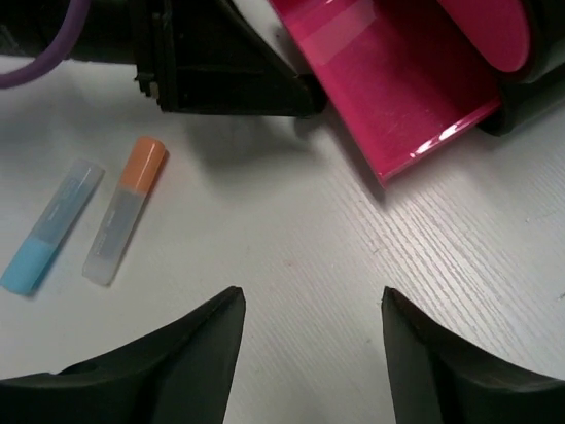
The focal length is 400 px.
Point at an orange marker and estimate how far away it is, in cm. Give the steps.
Location: (149, 153)
Endpoints: (94, 281), (155, 140)
Span in the image = √((155 - 94)² + (281 - 140)²) = 154 px
True span ≈ 11.8 cm
Depth = focal length · true span / span in the image = 400 · 11.8 / 154 = 30.6 cm
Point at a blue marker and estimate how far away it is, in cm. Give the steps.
Location: (22, 278)
Endpoints: (13, 292), (88, 163)
Span in the image = √((88 - 13)² + (292 - 163)²) = 149 px
True span ≈ 11.5 cm
Depth = focal length · true span / span in the image = 400 · 11.5 / 149 = 30.9 cm
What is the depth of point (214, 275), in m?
0.297
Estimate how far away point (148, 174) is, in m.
0.310
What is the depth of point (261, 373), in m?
0.277
